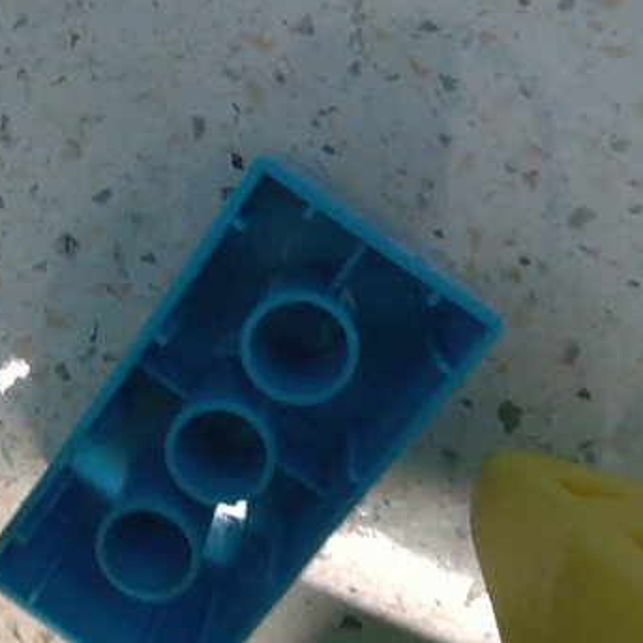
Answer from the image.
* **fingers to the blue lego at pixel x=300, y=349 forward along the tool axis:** 9 millimetres
